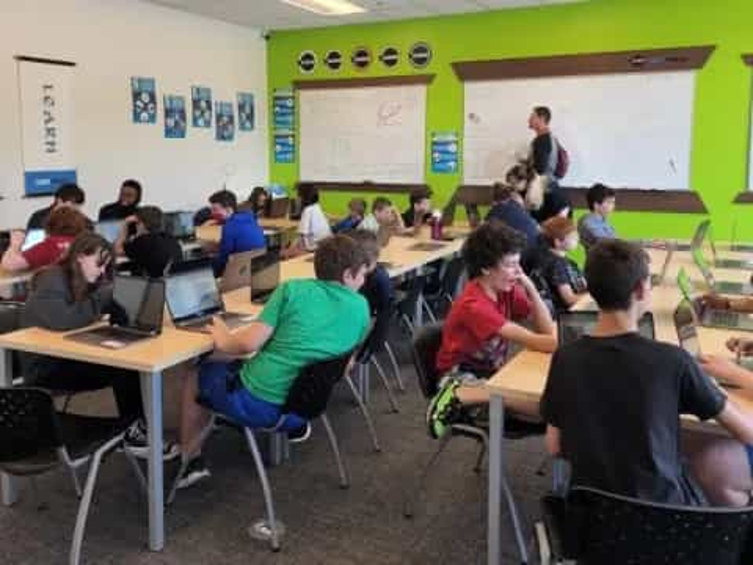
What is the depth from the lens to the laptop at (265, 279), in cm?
377.3
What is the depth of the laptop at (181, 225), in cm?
631.2
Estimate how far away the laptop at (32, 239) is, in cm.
454.7
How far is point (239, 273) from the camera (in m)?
4.012
